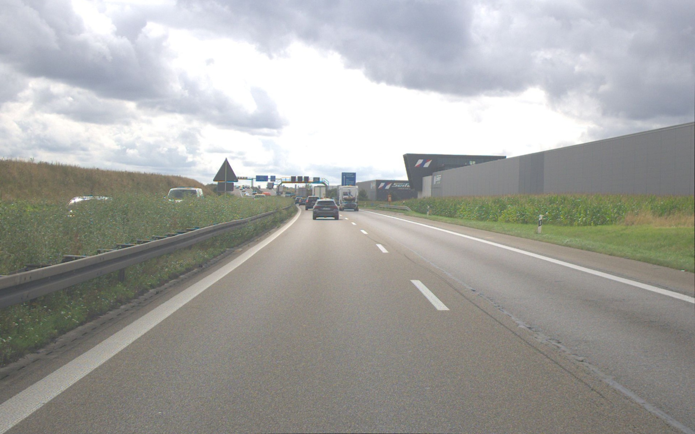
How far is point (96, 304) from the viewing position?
15413mm

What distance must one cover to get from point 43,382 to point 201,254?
57.0 feet

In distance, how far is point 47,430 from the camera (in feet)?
26.5

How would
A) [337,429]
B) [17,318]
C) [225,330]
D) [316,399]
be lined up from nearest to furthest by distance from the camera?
[337,429]
[316,399]
[17,318]
[225,330]

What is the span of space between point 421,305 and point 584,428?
9389mm

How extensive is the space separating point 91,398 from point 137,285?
1025 centimetres

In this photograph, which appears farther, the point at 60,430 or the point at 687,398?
the point at 687,398

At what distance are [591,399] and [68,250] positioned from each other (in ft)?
28.8

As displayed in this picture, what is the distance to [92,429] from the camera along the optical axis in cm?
824

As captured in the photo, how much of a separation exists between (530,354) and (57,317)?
17.0 ft

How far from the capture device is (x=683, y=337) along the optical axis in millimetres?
13692

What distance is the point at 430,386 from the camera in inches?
400

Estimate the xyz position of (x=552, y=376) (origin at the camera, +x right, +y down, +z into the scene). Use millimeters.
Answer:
(1787, 1405, 10677)

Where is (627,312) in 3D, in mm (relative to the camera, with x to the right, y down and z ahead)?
(3835, 1353, 16861)

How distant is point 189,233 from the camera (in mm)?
27234

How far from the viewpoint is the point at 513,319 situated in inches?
619

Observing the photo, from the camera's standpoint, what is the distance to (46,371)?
10.9m

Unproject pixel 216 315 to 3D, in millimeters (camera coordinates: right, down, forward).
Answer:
(-1649, 1317, 15891)

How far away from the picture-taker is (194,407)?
895cm

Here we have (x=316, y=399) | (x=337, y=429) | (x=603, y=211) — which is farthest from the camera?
(x=603, y=211)

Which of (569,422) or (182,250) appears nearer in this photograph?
(569,422)

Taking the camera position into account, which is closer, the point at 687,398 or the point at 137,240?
the point at 687,398

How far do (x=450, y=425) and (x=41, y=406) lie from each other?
9.84ft
